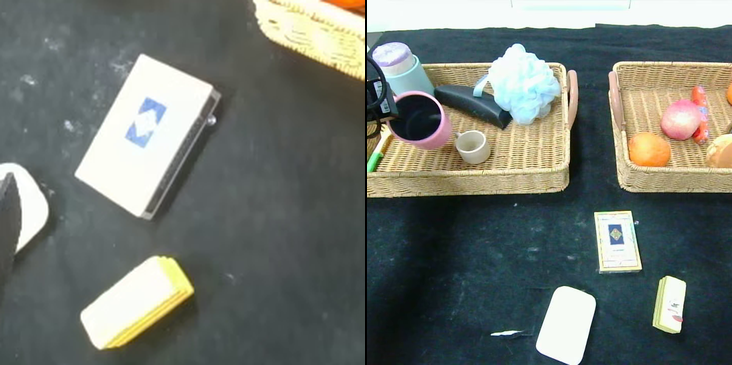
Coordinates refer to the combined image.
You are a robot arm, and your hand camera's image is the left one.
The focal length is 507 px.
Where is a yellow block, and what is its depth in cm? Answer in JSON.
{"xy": [136, 305], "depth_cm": 31.1}
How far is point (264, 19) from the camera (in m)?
0.310
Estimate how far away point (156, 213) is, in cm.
34.8
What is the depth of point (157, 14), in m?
0.372
